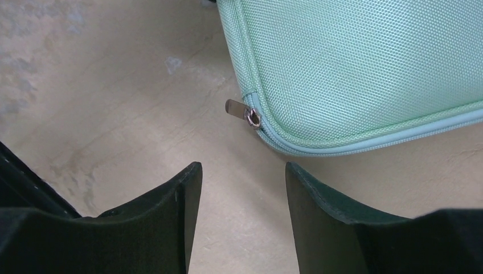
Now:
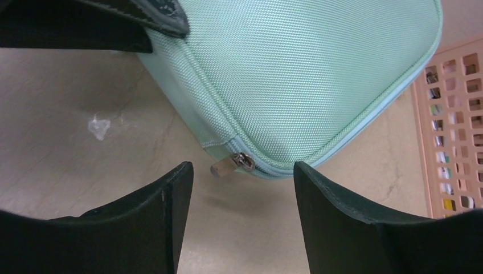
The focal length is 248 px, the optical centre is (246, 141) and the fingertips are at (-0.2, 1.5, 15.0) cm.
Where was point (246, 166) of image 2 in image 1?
[251, 123]
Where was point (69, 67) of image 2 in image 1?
[168, 9]
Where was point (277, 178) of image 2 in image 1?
[279, 148]
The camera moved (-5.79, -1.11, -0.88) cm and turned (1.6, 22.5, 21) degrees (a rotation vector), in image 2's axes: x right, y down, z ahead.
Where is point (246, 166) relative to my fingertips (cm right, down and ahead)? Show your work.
Same point in image 1: (251, 123)
Lens distortion: small
With the camera's turn undone = (251, 123) rotated by (-1.6, -22.5, -21) degrees = (145, 147)
Shift in x = 145 - 246 = -101 px
Pixels from centre = 145 - 246 = -101 px
Depth = (focal length × move right - pixels from centre × move ahead) / shift = (248 × (-5.79) - (-101) × (-0.88)) / (-101) = (-1435.92 - 88.88) / (-101) = -1524.8 / (-101) = 15.1 cm
Right of the camera = (x - centre x) × depth / focal length = (246 - 246) × 15.1 / 248 = 0.0 cm
Down from the camera = (y - centre y) × depth / focal length = (166 - 141) × 15.1 / 248 = 1.5 cm
Offset = (right, down, depth) - fingertips = (0.0, 1.5, 15.1) - (-0.2, 1.5, 15.0) = (0.2, 0.0, 0.1) cm
Is that point where the fingertips would close? yes
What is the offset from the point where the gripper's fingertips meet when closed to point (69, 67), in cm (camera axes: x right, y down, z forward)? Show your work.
Same point in image 1: (168, 9)
Lens distortion: small
With the camera's turn undone = (168, 9) rotated by (-1.6, -22.5, -21) degrees = (-17, 48)
Shift in x = -17 - 69 = -86 px
Pixels from centre = -17 - 246 = -263 px
Depth = (focal length × move right - pixels from centre × move ahead) / shift = (248 × (-5.79) - (-263) × (-0.88)) / (-86) = (-1435.92 - 231.44) / (-86) = -1667.36 / (-86) = 19.4 cm
Right of the camera ≈ -14.0 cm
Down from the camera ≈ -5.8 cm
Offset = (right, down, depth) - fingertips = (-14.0, -5.8, 19.4) - (-0.2, 1.5, 15.0) = (-13.8, -7.3, 4.4) cm
Is that point where the fingertips would close? no
